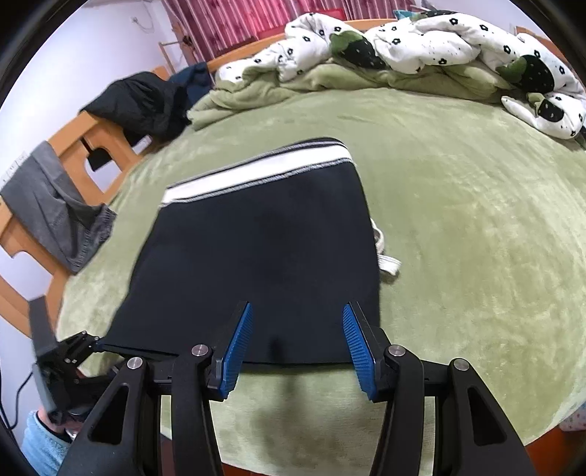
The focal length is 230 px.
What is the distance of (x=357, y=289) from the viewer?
0.536ft

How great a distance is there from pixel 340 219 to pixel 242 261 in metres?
0.098

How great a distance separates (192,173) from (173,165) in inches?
7.55

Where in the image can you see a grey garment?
(54, 205)

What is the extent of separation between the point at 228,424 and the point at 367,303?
6.51 inches

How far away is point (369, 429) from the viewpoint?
0.391ft

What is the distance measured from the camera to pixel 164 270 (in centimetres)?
24.1

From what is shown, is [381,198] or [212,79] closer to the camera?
[381,198]

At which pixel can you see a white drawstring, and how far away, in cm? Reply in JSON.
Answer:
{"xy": [388, 266], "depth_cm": 18.9}

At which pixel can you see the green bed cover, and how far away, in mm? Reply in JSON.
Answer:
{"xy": [478, 238], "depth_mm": 186}

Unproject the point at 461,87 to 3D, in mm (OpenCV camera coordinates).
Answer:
(480, -447, 409)

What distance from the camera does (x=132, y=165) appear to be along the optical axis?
760 millimetres

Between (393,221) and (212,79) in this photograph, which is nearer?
(393,221)

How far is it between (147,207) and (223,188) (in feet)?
1.083

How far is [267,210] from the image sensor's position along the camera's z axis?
0.773ft

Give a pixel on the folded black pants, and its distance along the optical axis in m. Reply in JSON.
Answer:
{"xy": [264, 256], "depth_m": 0.203}

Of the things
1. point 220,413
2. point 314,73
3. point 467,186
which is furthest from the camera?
point 314,73

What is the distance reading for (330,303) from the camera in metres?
0.162

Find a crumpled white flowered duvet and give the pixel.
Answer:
(423,46)

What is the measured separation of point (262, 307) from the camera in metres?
0.175

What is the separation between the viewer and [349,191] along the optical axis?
0.208 m

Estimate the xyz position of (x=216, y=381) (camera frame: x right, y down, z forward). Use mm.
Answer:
(-26, 47, 62)
